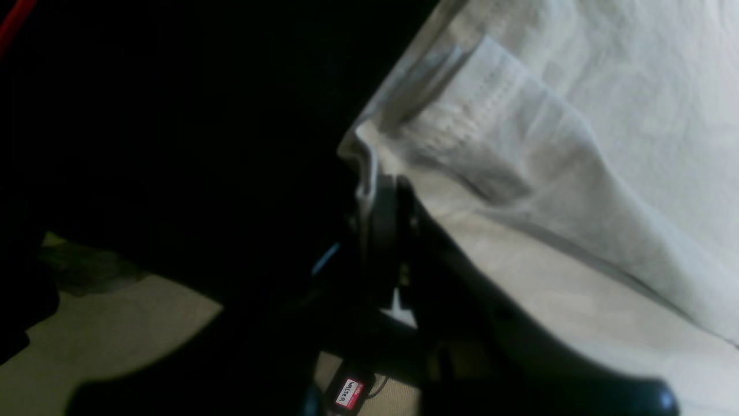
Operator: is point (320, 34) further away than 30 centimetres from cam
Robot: no
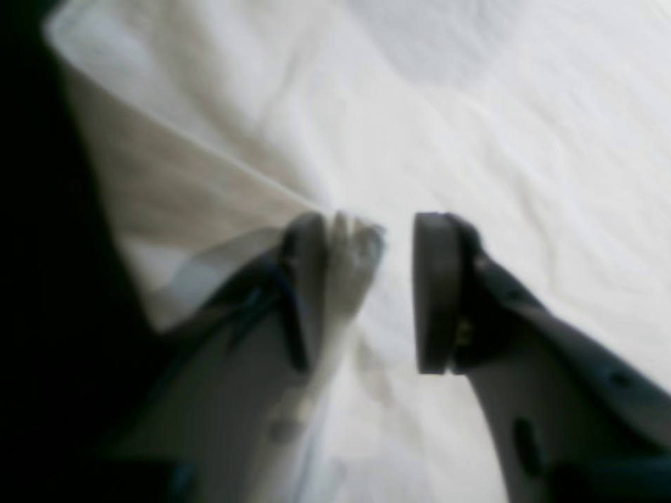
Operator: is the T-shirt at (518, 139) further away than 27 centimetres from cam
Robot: no
